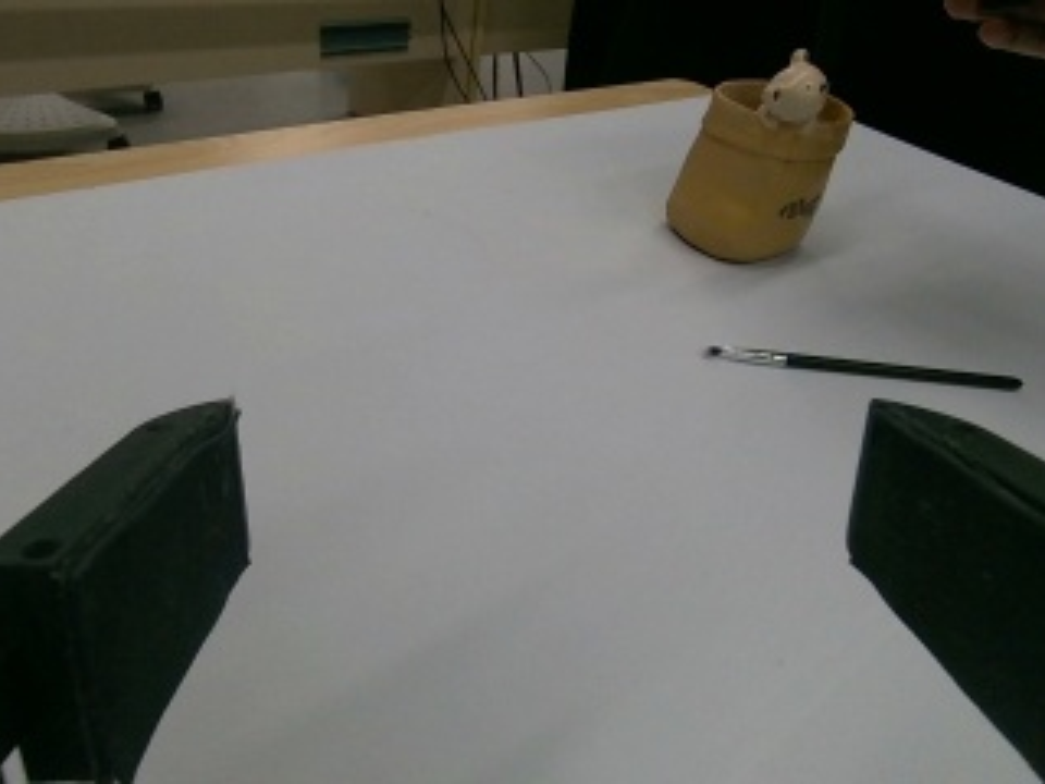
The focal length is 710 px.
Query: Before I do anything, I need to know how wide the pot is.
1: 72 mm
2: 33 mm
Result: 1: 72 mm
Query: What is the depth value of the pot?
1: 1092 mm
2: 361 mm
3: 523 mm
4: 755 mm
Result: 2: 361 mm
